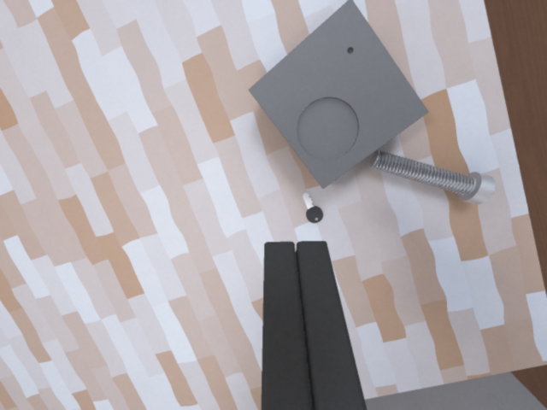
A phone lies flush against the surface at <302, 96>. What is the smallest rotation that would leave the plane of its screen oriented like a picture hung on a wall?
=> 90 degrees
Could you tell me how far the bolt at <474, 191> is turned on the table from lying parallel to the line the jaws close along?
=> 17 degrees
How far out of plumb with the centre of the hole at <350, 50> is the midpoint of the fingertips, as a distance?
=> 5.4 inches
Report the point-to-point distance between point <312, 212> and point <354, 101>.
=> 4.9 inches
